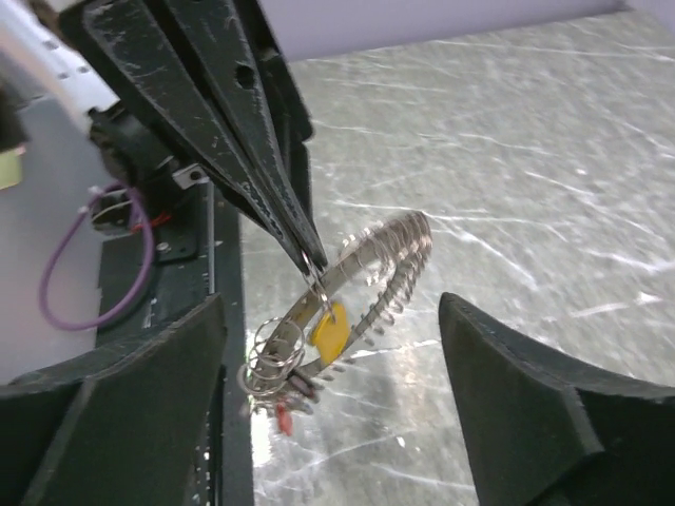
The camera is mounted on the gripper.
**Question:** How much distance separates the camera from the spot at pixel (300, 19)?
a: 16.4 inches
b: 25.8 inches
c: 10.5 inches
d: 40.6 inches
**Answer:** b

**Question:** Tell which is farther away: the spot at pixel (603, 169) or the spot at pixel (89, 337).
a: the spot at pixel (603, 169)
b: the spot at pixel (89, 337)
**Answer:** a

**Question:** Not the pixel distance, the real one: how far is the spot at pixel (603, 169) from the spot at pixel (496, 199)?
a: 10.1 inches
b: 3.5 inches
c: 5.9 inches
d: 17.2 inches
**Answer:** c

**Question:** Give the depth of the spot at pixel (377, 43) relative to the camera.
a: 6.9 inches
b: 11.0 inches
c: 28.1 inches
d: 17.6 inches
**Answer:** c

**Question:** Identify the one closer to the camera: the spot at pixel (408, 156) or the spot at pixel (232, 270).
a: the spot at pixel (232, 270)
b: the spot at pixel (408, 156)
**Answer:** a

